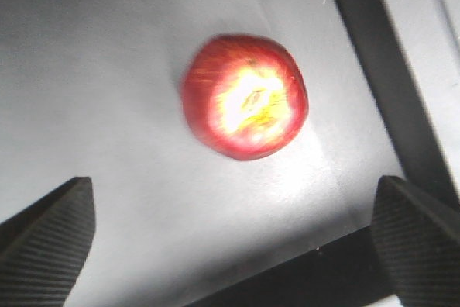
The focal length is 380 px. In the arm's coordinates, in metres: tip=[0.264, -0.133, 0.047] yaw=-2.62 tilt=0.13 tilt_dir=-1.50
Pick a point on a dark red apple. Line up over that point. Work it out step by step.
Dark red apple: at (245, 98)
Going straight down, the gripper lands at: (225, 131)
Gap right in the picture ≈ 0.008 m
Gap up in the picture ≈ 0.018 m
Picture right, in the arm's axes = (cos(yaw), sin(yaw)) = (cos(-2.62), sin(-2.62)) = (-0.867, -0.498)
Picture up, in the arm's axes = (-sin(yaw), cos(yaw)) = (0.498, -0.867)
Move = gap right * picture right + gap up * picture up = 0.008 * (-0.867, -0.498) + 0.018 * (0.498, -0.867) = (0.002, -0.020) m
New position = tip + move = (0.264, -0.133) + (0.002, -0.020) = (0.266, -0.153) m
Length of the move = sqrt(0.002^2 + (-0.020)^2) = 0.02010 m
Lined up already (within 0.02 m)? 0.02010 >= 0.02, so no
